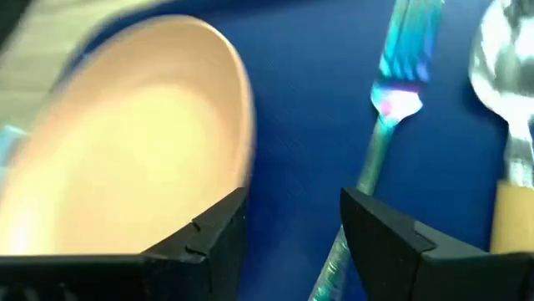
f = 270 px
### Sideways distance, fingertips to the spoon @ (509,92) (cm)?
10.8 to the right

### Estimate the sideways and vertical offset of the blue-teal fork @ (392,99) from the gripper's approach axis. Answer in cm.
6.2 to the right and 2.8 up

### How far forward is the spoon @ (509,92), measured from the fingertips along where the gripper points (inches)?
1.6

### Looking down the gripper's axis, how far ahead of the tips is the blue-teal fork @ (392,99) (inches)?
2.7

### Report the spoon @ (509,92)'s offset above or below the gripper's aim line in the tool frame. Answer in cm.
3.6 up

